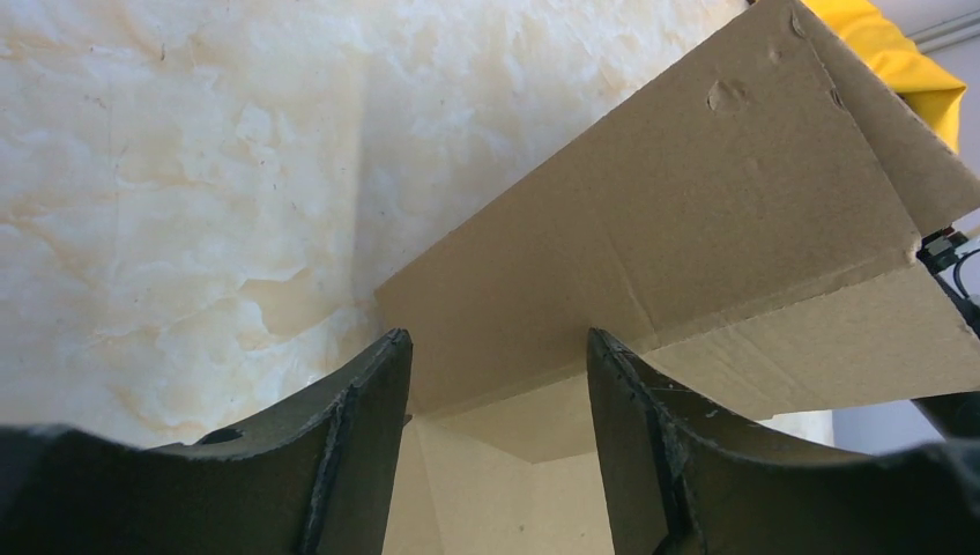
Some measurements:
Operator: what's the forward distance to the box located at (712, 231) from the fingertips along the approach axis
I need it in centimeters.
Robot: 1.2
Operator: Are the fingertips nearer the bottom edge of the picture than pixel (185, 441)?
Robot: no
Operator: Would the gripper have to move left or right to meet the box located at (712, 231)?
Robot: right
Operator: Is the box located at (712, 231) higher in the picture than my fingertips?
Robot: yes
